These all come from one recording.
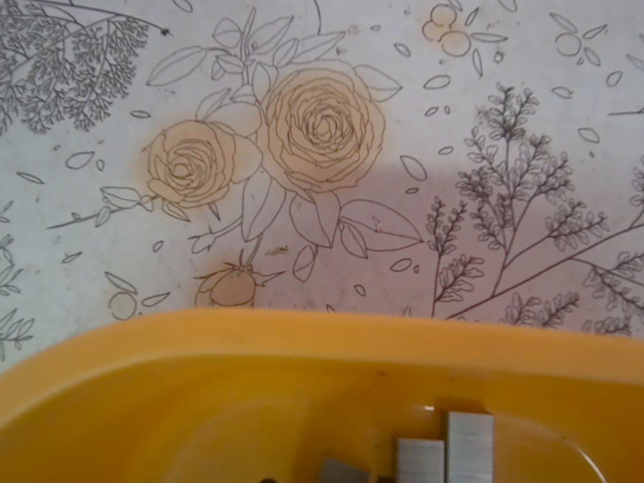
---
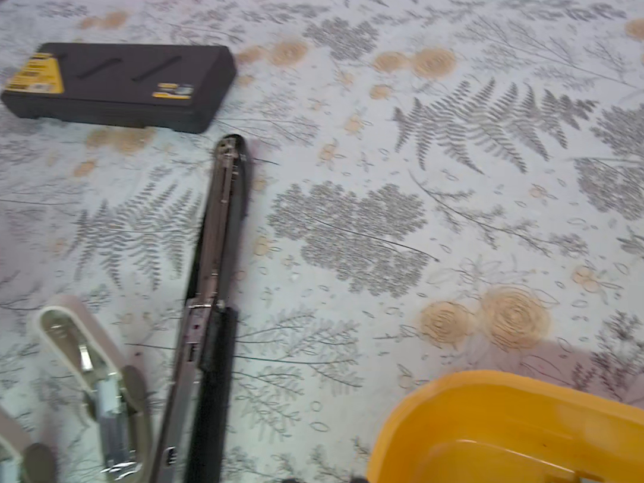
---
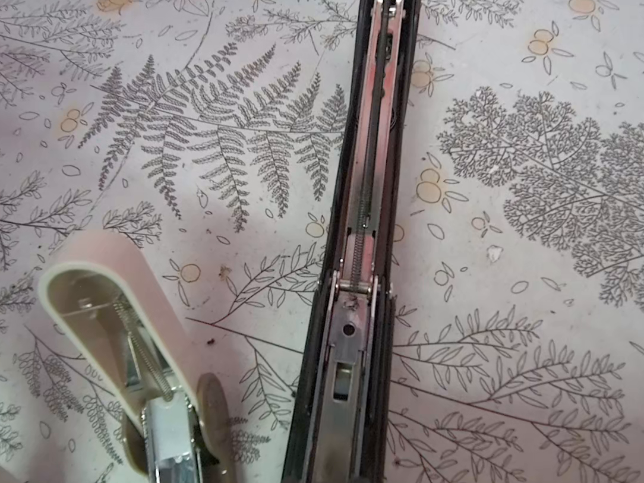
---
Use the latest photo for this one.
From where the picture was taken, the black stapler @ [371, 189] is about 15 cm away.
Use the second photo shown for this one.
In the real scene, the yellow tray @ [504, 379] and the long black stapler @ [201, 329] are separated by 17 cm, point to point.
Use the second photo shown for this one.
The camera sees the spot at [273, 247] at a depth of 30 cm.
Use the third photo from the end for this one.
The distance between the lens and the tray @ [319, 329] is 5 cm.
